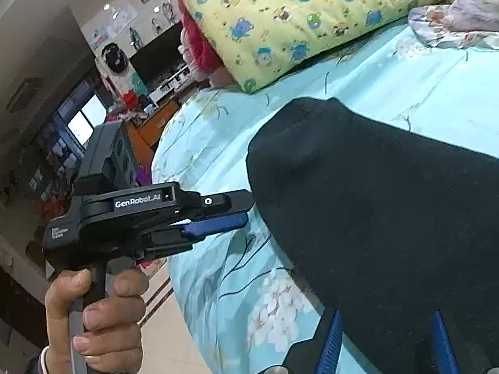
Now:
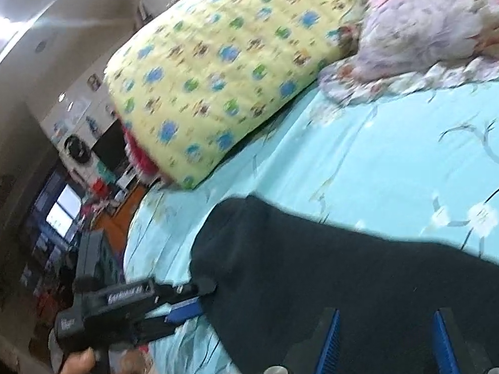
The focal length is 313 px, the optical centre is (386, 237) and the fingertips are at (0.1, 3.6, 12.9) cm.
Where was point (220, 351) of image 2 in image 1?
[266, 254]
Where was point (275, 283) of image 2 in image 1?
[361, 183]
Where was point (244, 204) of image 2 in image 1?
[324, 105]
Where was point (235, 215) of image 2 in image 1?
[312, 114]
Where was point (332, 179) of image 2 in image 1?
[420, 105]
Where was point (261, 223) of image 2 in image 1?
[344, 124]
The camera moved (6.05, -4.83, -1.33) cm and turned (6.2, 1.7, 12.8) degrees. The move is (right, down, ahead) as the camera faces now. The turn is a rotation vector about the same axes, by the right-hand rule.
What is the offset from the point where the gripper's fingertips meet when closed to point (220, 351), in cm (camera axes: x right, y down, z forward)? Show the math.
Match in image 1: (266, 254)
Lens distortion: too large to triangulate
Depth by eye ≈ 26.5 cm
Right of the camera ≈ -16.5 cm
Down from the camera ≈ 11.4 cm
Offset = (right, down, depth) - fingertips = (-16.5, 11.4, 26.5) - (0.1, 3.6, 12.9) = (-16.6, 7.8, 13.6) cm
Is that point where the fingertips would close? no
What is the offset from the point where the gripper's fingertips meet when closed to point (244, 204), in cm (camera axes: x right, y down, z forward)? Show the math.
Match in image 1: (324, 105)
Lens distortion: too large to triangulate
Depth by eye ≈ 32.6 cm
Right of the camera ≈ -16.0 cm
Down from the camera ≈ -3.8 cm
Offset = (right, down, depth) - fingertips = (-16.0, -3.8, 32.6) - (0.1, 3.6, 12.9) = (-16.1, -7.4, 19.7) cm
Is that point where the fingertips would close? no
